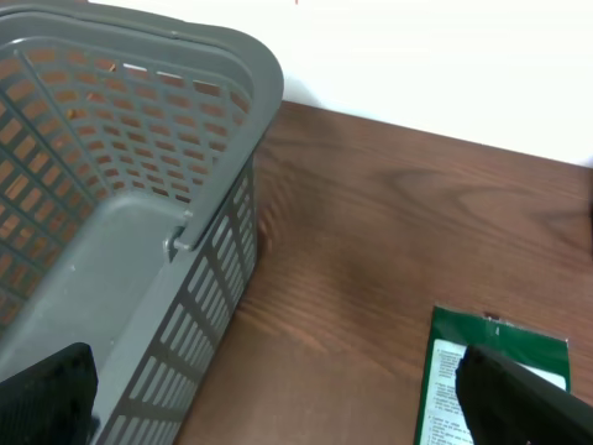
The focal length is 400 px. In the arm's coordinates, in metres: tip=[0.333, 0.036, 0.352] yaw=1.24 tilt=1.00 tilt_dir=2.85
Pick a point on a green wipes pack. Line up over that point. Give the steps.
Green wipes pack: at (534, 350)
Spot straight below the gripper: (292, 441)
Offset right in the picture ≈ 0.260 m
Offset up in the picture ≈ 0.086 m
Picture right, in the arm's axes = (cos(yaw), sin(yaw)) = (cos(1.24), sin(1.24)) = (0.325, 0.946)
Picture up, in the arm's axes = (-sin(yaw), cos(yaw)) = (-0.946, 0.325)
Move = offset right × picture right + offset up × picture up = 0.260 × (0.325, 0.946) + 0.086 × (-0.946, 0.325) = (0.003, 0.274) m
Goal = tip + move = (0.333, 0.036) + (0.003, 0.274) = (0.336, 0.310) m
Length of the move = √(0.003² + 0.274²) = 0.274 m
Lined up before the move (within 0.02 m)? 0.274 ≥ 0.02, so no
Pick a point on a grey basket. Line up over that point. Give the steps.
Grey basket: at (75, 115)
Spot straight below the gripper: (292, 441)
Offset right in the picture ≈ -0.232 m
Offset up in the picture ≈ 0.307 m
Picture right, in the arm's axes = (cos(yaw), sin(yaw)) = (cos(1.24), sin(1.24)) = (0.325, 0.946)
Picture up, in the arm's axes = (-sin(yaw), cos(yaw)) = (-0.946, 0.325)
Move = offset right × picture right + offset up × picture up = -0.232 × (0.325, 0.946) + 0.307 × (-0.946, 0.325) = (-0.366, -0.120) m
Goal = tip + move = (0.333, 0.036) + (-0.366, -0.120) = (-0.033, -0.084) m
Length of the move = √((-0.366)² + (-0.120)²) = 0.385 m
Lined up before the move (within 0.02 m)? 0.385 ≥ 0.02, so no
